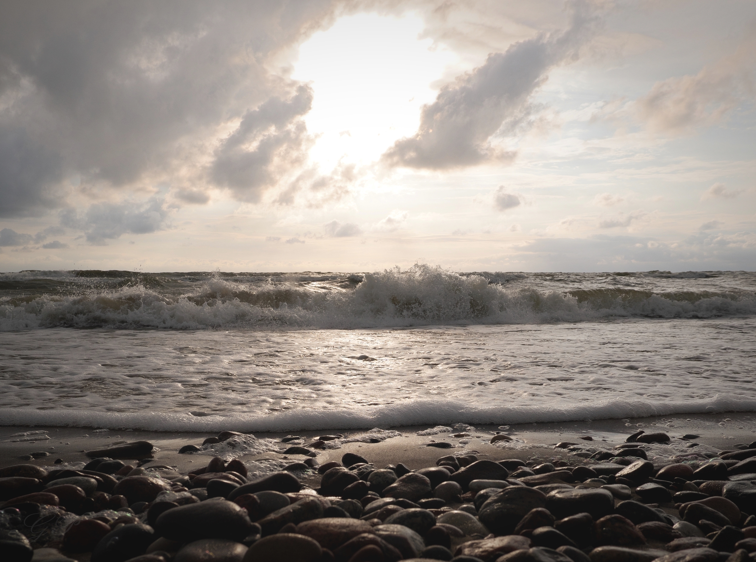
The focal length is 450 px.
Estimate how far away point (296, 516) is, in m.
1.924
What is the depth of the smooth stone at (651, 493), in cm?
234.8
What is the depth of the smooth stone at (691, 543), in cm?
186.9
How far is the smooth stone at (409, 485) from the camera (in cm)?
233.4
